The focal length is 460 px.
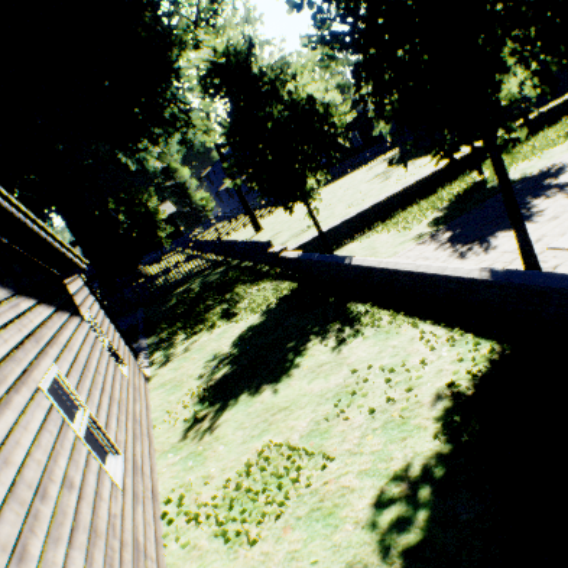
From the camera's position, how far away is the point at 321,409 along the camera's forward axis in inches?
283

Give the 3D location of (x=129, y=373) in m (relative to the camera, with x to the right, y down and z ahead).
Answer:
(-3.49, 2.11, 11.18)

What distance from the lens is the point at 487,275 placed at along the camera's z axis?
6.75 metres

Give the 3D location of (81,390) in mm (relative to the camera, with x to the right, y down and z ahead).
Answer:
(-2769, 1519, 6825)

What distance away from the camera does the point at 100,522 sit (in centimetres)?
467

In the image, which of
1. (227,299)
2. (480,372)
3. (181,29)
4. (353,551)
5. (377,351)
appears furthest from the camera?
(181,29)

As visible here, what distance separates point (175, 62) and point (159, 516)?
34.6m

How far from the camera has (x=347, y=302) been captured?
11.2 m

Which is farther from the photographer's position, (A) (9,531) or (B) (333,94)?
(B) (333,94)

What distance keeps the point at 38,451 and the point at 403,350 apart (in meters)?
5.33

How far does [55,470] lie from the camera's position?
4.50 m

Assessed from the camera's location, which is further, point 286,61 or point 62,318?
point 286,61

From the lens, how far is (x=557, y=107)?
2050 cm

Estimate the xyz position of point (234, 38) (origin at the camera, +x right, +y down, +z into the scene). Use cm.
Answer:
(-131, -712, 1430)

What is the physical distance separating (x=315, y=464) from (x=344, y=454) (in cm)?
42

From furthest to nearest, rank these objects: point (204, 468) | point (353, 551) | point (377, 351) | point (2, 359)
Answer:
point (377, 351) > point (204, 468) > point (2, 359) > point (353, 551)

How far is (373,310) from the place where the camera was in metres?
10.0

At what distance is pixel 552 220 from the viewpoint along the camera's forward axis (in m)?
9.72

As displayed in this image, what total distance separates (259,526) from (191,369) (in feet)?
24.3

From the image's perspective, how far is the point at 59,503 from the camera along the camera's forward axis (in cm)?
417

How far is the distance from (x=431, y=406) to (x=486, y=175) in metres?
14.0

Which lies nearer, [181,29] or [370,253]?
[370,253]

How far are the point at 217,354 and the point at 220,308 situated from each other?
4798mm
